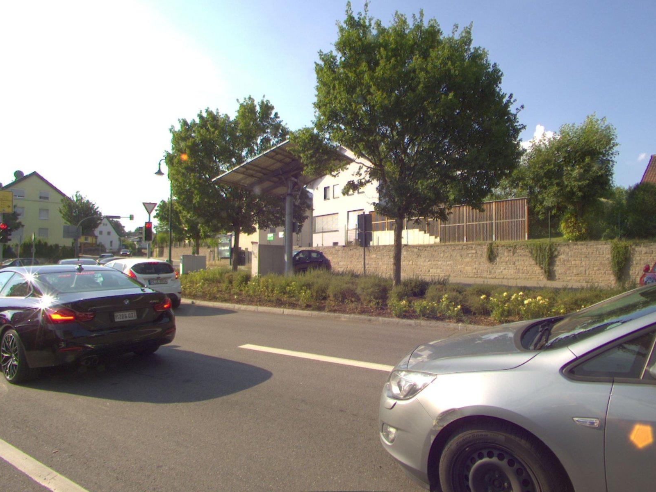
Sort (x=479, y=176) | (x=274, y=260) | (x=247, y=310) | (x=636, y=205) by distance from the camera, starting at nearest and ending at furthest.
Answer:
(x=479, y=176) < (x=247, y=310) < (x=274, y=260) < (x=636, y=205)

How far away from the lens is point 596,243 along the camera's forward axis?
1882 cm

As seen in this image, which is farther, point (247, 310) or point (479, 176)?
point (247, 310)

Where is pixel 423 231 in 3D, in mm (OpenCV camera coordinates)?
(7202, -1016, 30086)

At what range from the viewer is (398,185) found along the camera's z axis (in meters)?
10.4

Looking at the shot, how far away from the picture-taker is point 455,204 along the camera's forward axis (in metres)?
9.71

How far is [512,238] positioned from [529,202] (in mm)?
3035

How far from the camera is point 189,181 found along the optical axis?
16.5 m

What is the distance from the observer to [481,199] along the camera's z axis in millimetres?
10761

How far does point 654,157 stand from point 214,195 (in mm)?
40468

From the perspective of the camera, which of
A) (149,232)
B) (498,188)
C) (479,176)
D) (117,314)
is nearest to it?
(117,314)

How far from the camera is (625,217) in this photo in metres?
19.2

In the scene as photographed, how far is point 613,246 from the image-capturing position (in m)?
18.1

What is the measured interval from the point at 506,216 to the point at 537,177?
16.9ft

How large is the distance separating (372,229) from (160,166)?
14.6m

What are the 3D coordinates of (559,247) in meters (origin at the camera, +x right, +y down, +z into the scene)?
(11.89, 0.06, 20.11)

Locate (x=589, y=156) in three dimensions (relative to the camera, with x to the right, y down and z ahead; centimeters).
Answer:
(1355, -449, 2031)

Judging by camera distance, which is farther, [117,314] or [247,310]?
[247,310]

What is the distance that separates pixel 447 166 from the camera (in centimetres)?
1004

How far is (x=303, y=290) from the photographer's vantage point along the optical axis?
462 inches

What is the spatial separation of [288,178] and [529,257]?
1407 centimetres

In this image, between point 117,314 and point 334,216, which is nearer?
point 117,314

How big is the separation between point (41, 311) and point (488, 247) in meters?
22.3
